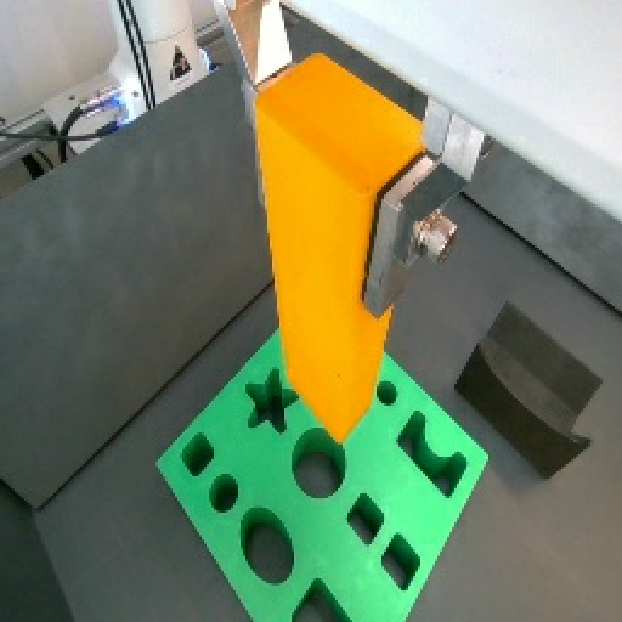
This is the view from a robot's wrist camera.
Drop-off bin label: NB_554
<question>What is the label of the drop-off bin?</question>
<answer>NB_554</answer>
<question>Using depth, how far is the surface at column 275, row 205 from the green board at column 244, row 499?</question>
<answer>261 mm or so.</answer>
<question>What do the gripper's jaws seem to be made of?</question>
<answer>The jaws seem to be made of metal.</answer>
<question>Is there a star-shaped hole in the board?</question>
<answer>Yes, one of the holes in the board is shaped like a star.</answer>
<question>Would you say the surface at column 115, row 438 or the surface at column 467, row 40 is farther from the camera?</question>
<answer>The surface at column 115, row 438 is the more distant one.</answer>
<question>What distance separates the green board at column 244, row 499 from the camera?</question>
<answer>The camera is 354 mm from the green board at column 244, row 499.</answer>
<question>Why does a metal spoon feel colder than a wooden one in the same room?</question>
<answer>Metal conducts heat away from your hand faster than wood does.</answer>
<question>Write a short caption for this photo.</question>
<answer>Robot gripper holding a block above a shape board</answer>
